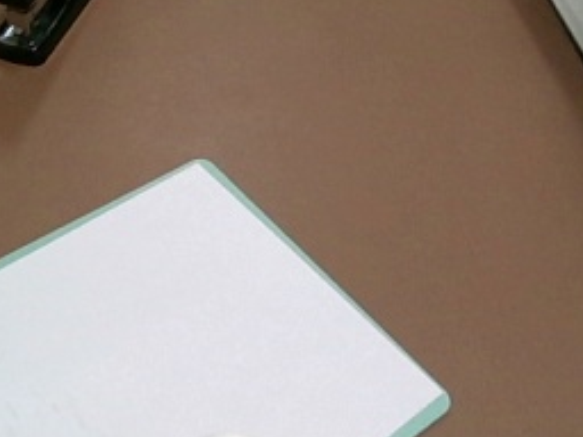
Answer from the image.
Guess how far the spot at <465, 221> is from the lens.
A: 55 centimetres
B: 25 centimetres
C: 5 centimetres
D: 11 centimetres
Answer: A: 55 centimetres
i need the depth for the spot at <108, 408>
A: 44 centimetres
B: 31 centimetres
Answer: A: 44 centimetres
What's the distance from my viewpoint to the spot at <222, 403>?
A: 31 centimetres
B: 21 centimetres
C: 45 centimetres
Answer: C: 45 centimetres
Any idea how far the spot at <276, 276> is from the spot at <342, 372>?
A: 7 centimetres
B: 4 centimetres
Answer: A: 7 centimetres
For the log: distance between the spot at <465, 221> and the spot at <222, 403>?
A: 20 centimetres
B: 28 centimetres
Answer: A: 20 centimetres
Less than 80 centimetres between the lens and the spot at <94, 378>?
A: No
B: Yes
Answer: B: Yes
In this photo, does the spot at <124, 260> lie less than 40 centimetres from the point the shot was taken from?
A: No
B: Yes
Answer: A: No
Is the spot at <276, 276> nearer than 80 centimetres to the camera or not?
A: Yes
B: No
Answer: A: Yes
